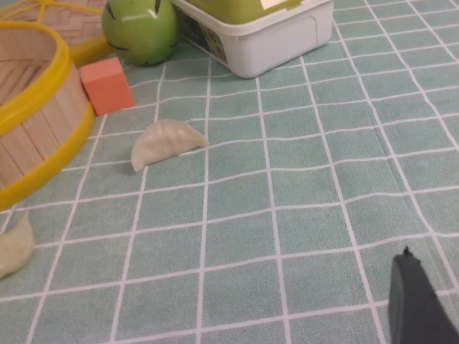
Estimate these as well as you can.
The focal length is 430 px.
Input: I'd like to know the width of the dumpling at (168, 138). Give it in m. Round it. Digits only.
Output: 0.03
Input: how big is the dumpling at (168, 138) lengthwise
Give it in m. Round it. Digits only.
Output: 0.05
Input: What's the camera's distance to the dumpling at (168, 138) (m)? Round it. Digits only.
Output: 0.34
